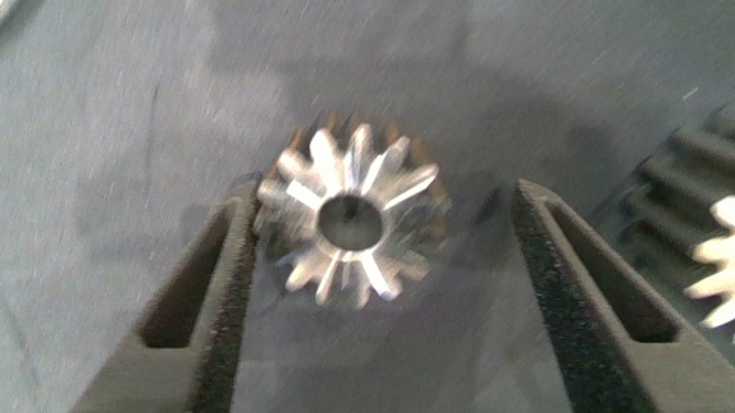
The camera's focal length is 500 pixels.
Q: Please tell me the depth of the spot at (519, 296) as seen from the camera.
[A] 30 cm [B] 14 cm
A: B
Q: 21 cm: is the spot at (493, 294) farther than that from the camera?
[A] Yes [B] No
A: B
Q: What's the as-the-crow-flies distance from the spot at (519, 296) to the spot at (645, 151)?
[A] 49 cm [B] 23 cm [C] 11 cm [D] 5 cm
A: D
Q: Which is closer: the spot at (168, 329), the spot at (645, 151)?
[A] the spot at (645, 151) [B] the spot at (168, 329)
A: B
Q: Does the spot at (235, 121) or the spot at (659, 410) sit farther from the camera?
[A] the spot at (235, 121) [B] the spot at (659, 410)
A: A
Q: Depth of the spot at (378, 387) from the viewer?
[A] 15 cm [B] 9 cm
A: A
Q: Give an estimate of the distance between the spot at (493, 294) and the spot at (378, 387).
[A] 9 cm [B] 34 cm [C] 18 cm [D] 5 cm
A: D
